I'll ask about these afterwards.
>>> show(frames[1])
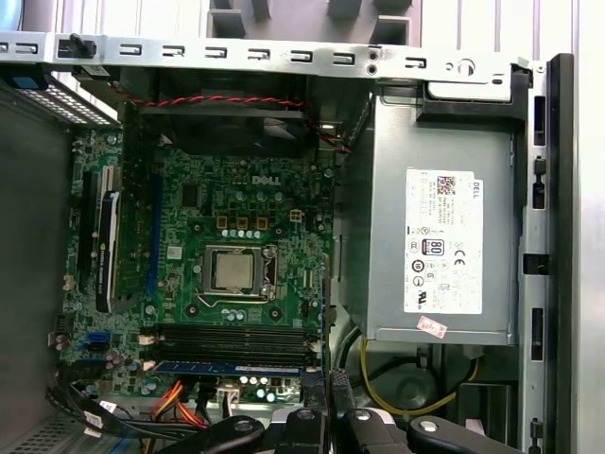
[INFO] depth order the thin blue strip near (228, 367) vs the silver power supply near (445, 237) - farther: the thin blue strip
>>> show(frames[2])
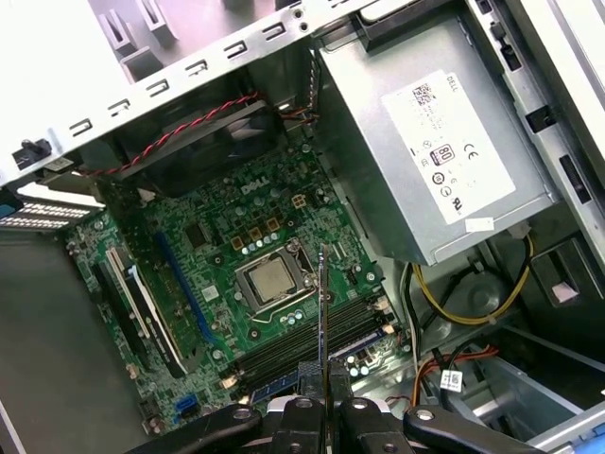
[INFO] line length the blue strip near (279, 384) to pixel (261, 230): 5.3 inches
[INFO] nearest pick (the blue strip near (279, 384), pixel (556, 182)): pixel (556, 182)
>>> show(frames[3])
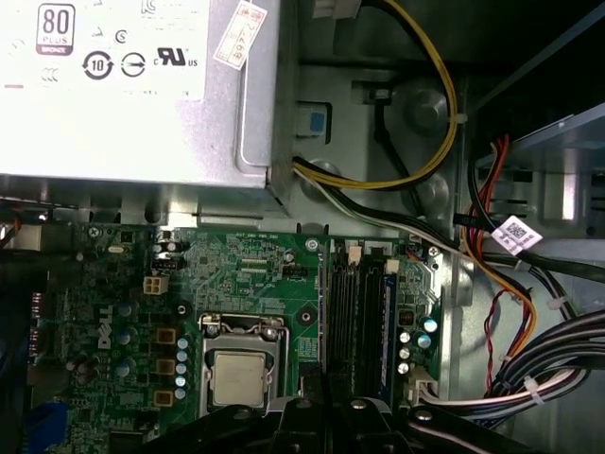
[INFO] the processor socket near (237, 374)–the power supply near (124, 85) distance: 7.0 inches
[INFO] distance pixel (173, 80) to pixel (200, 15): 0.6 inches
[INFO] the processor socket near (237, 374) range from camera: 8.6 inches
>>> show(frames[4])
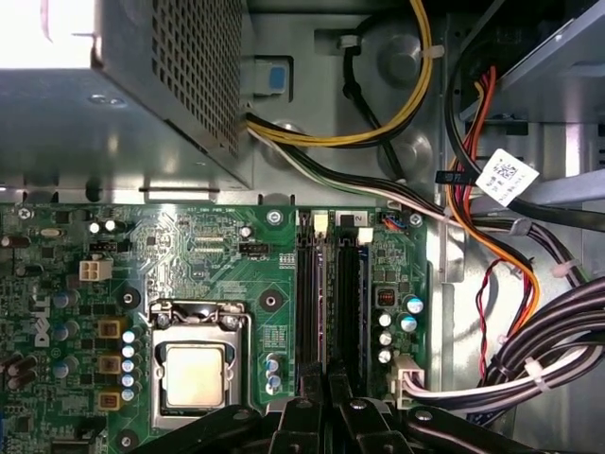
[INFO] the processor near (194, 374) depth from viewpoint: 7.4 inches
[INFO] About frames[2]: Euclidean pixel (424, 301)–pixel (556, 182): 7.0 inches
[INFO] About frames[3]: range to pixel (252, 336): 8.7 inches
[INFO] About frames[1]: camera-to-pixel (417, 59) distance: 7.6 inches
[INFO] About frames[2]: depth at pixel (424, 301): 13.7 inches
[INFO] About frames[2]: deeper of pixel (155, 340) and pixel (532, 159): pixel (155, 340)
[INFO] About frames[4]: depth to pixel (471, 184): 6.2 inches
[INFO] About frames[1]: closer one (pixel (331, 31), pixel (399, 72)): pixel (399, 72)
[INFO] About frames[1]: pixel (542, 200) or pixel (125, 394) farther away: pixel (125, 394)
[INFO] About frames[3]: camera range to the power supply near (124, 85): 3.3 inches
